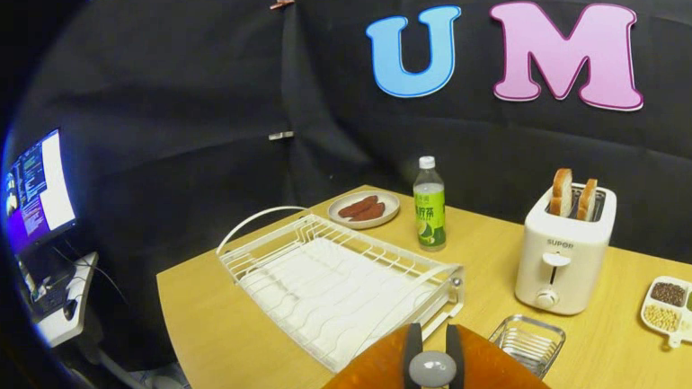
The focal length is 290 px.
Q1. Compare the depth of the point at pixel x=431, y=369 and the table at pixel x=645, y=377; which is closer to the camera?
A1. the point at pixel x=431, y=369

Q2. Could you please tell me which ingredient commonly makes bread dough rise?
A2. Yeast.

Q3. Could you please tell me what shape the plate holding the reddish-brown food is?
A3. The plate is round.

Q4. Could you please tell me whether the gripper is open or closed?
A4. The gripper's dark fingers appear to be open, with a gap between them.

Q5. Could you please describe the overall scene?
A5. A light wooden table holds several kitchen items, including a white rack, a toaster with bread in it, a drink bottle and a plate of food. Behind it hangs a black backdrop with large colourful letters, and a lit screen is visible off to the left.

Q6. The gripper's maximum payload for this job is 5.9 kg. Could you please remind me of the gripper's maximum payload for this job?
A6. The maximum payload is 5.9 kg.

